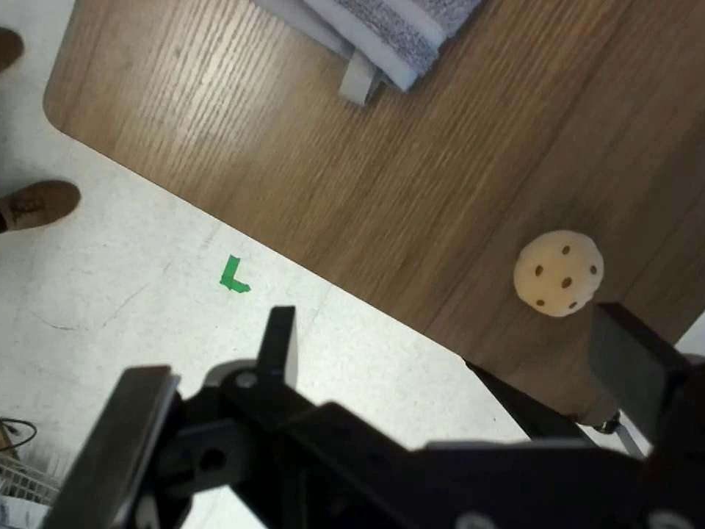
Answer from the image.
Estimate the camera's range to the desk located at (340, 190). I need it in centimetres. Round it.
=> 36 centimetres.
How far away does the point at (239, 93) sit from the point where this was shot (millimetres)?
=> 343 millimetres.
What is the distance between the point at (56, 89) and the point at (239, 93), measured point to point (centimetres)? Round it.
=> 12 centimetres.
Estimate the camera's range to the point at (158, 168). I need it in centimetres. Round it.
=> 36 centimetres.
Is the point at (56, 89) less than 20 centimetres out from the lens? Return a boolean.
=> False
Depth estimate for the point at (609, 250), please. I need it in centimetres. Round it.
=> 35 centimetres.
